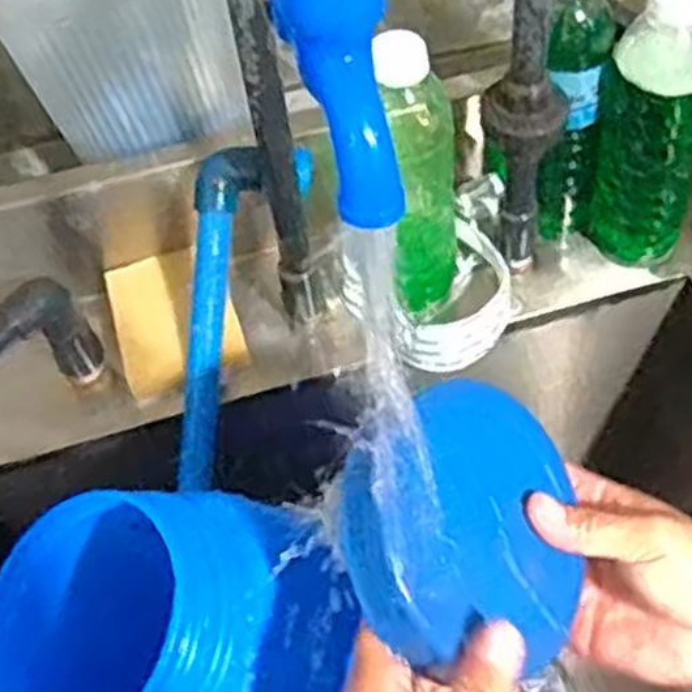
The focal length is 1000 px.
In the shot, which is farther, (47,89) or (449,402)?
(47,89)

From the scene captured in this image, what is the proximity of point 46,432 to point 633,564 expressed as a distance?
394mm

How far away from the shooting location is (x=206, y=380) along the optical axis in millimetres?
639

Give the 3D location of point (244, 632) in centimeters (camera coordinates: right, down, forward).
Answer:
(-4.4, 12.6, 45.8)

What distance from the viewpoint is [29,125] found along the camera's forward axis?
2.522ft

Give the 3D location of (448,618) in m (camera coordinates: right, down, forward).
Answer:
(0.039, 0.102, 0.381)

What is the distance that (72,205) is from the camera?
0.656m

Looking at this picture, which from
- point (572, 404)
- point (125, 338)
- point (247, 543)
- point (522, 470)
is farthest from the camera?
point (572, 404)

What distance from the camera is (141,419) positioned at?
0.684m

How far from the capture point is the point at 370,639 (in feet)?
1.279

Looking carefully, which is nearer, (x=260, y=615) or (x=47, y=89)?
(x=260, y=615)

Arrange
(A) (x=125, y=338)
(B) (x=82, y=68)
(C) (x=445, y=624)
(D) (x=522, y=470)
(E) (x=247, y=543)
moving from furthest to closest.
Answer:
(A) (x=125, y=338)
(B) (x=82, y=68)
(E) (x=247, y=543)
(D) (x=522, y=470)
(C) (x=445, y=624)

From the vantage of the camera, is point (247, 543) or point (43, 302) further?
point (43, 302)

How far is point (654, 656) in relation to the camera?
435 mm

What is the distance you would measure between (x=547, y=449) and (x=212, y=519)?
6.23 inches

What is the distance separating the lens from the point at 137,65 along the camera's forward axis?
1.957ft

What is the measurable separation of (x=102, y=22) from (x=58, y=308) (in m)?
0.175

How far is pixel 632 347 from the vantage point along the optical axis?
794 millimetres

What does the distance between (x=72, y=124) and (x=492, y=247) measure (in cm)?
28.7

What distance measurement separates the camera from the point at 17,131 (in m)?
0.769

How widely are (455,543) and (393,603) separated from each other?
34 millimetres

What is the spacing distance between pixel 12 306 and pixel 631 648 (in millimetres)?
396

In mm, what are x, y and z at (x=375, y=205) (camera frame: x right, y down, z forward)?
(9, -41, 294)
